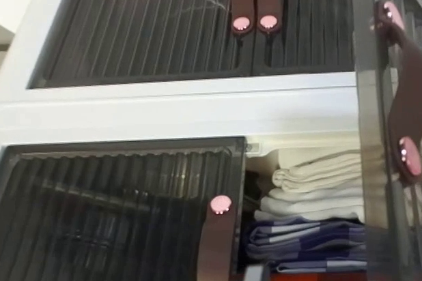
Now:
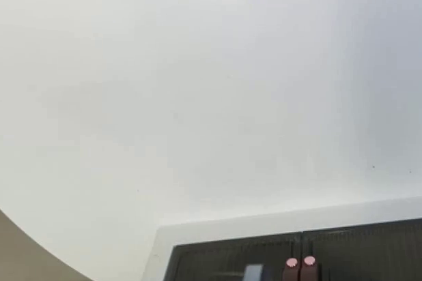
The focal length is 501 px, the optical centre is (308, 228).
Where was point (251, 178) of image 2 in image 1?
out of view
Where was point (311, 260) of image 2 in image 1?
out of view
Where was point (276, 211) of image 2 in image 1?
out of view
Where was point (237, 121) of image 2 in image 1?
out of view
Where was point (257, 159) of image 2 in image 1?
out of view
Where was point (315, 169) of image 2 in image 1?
out of view
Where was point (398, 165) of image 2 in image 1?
out of view
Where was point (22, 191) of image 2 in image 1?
out of view
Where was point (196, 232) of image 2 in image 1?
out of view
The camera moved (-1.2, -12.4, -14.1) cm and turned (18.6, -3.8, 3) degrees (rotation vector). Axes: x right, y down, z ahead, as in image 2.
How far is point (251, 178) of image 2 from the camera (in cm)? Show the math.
Match in image 1: out of view, so can't triangulate
Depth by eye ≈ 74.6 cm
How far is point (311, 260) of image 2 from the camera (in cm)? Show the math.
Match in image 1: out of view, so can't triangulate
Depth by eye ≈ 67.4 cm
